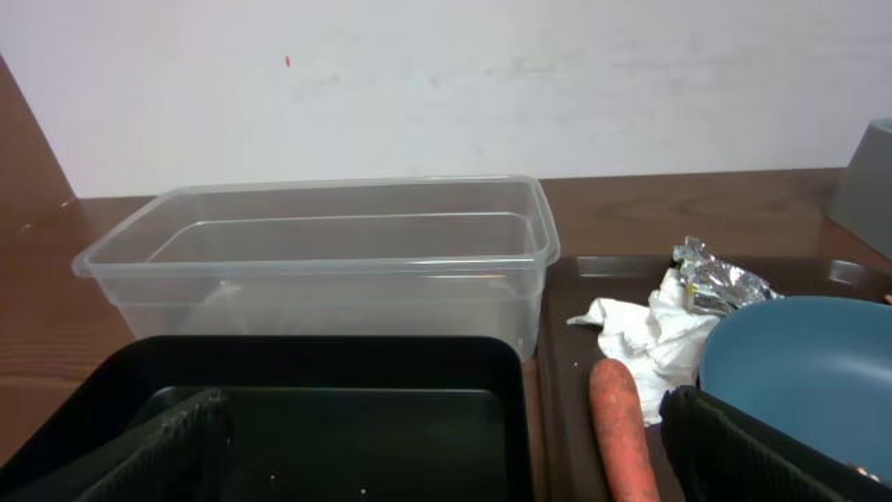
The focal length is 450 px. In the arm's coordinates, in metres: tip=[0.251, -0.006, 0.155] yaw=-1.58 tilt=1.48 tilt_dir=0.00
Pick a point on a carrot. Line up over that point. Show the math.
Carrot: at (618, 426)
Going straight down, the gripper lands: below the picture
Error right in the picture ≈ 0.090 m
Error up in the picture ≈ 0.101 m
Picture right, in the arm's axes = (cos(yaw), sin(yaw)) = (cos(-1.58), sin(-1.58)) = (-0.009, -1.000)
Picture up, in the arm's axes = (-sin(yaw), cos(yaw)) = (1.000, -0.009)
Move = error right × picture right + error up × picture up = 0.090 × (-0.009, -1.000) + 0.101 × (1.000, -0.009) = (0.100, -0.091) m
Goal = tip + move = (0.251, -0.006) + (0.100, -0.091) = (0.351, -0.097) m
Length of the move = √(0.100² + (-0.091)²) = 0.135 m
Lined up before moving (within 0.02 m)? 0.135 ≥ 0.02, so no
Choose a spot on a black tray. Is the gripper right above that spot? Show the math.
Black tray: at (321, 403)
Going straight down, the gripper lands: below the picture
Error right in the picture ≈ -0.091 m
Error up in the picture ≈ 0.142 m
Picture right, in the arm's axes = (cos(yaw), sin(yaw)) = (cos(-1.58), sin(-1.58)) = (-0.009, -1.000)
Picture up, in the arm's axes = (-sin(yaw), cos(yaw)) = (1.000, -0.009)
Move = error right × picture right + error up × picture up = -0.091 × (-0.009, -1.000) + 0.142 × (1.000, -0.009) = (0.143, 0.090) m
Goal = tip + move = (0.251, -0.006) + (0.143, 0.090) = (0.394, 0.084) m
Length of the move = √(0.143² + 0.090²) = 0.169 m
Lined up (within 0.02 m)? 0.169 ≥ 0.02, so no
